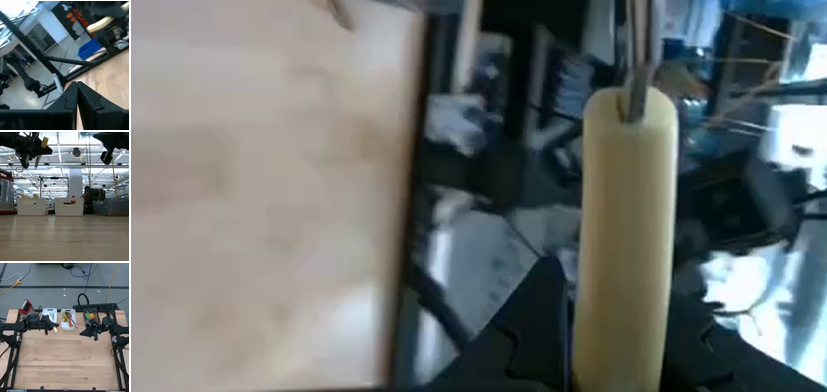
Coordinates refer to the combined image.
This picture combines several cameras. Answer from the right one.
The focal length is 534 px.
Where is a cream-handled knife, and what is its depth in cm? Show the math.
Pixel: (625, 261)
Opposite edges: (584, 175), (674, 180)
Size in pixels = sqrt((674 - 584)^2 + (180 - 175)^2) = 90 px
Physical size: about 1.1 cm
Distance = focal length * physical size / size in pixels = 534 * 1.1 / 90 = 6.5 cm
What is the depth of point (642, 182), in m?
0.063
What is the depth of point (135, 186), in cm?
28.8
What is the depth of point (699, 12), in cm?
105.6
